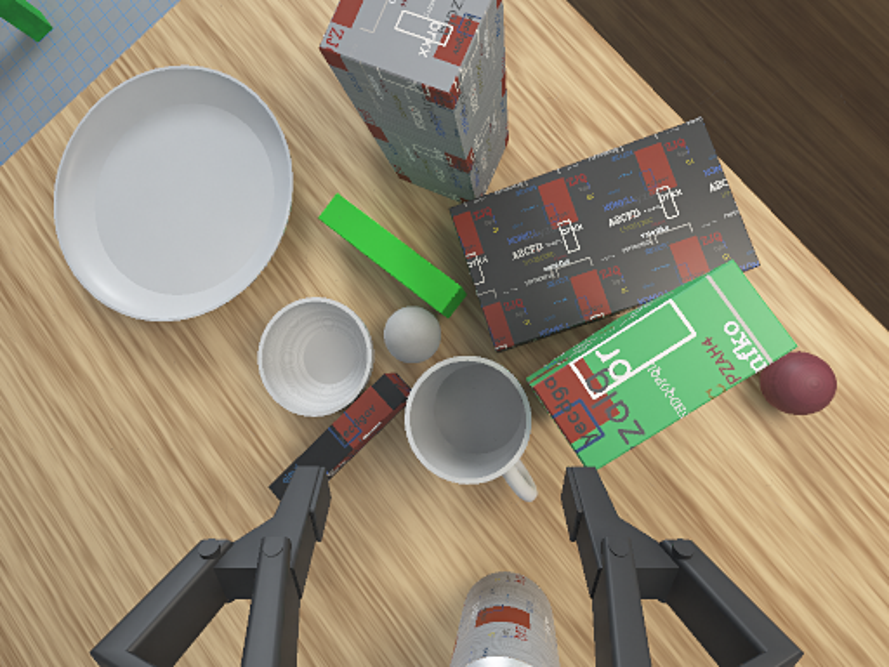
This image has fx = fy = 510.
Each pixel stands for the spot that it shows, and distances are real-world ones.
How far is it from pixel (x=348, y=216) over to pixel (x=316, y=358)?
11.7 cm
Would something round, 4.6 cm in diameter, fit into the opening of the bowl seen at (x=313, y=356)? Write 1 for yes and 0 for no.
1
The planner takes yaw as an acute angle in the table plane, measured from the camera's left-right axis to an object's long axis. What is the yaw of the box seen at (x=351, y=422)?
44°
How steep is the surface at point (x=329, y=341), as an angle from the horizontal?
0°
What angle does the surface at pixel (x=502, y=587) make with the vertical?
0°
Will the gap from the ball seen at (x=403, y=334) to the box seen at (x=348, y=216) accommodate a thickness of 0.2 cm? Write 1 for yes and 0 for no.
1
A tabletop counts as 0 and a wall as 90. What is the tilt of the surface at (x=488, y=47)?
90°
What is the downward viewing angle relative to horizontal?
81°
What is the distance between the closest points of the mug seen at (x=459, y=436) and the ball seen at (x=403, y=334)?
1.4 cm
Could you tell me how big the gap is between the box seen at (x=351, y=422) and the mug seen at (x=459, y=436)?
1.1 cm
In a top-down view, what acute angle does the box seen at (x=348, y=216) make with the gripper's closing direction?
38°
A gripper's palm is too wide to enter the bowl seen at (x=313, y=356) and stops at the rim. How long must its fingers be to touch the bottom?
3.2 cm
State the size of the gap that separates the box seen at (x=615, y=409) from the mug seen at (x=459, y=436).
0.5 cm
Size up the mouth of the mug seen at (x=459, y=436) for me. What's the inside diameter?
7.1 cm
